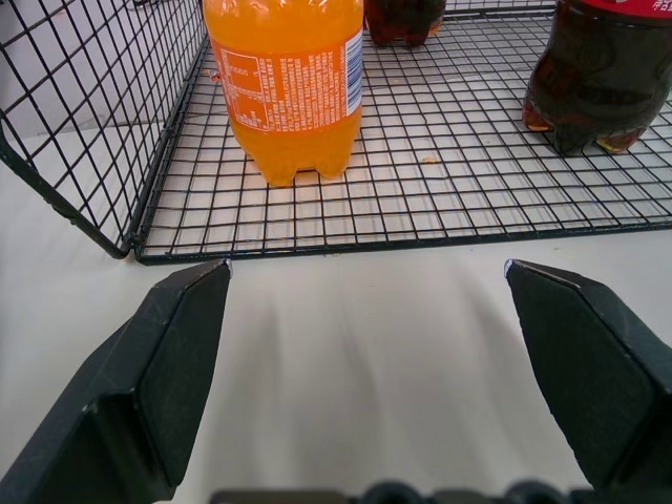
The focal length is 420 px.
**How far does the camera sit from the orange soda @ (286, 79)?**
16.2cm

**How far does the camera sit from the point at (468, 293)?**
15.7cm

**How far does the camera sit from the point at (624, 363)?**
6.4cm

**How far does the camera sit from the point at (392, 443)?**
12.1cm

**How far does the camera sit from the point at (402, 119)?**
24.7cm

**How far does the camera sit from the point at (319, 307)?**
15.5cm

